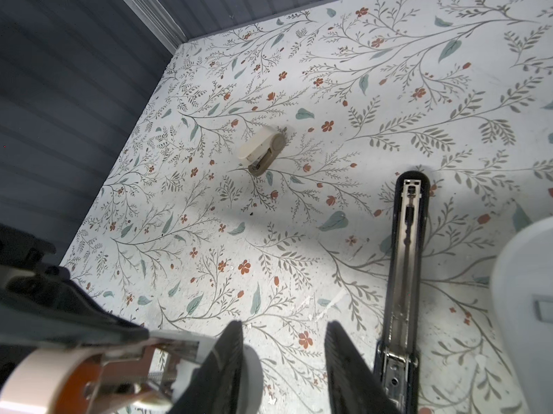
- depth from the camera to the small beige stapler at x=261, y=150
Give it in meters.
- ~0.306 m
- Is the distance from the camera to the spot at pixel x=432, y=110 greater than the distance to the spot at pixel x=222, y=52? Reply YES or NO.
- NO
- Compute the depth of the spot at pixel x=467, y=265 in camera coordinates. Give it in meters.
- ~0.187 m
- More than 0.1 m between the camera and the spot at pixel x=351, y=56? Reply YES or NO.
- YES
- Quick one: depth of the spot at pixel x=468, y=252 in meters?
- ~0.189 m
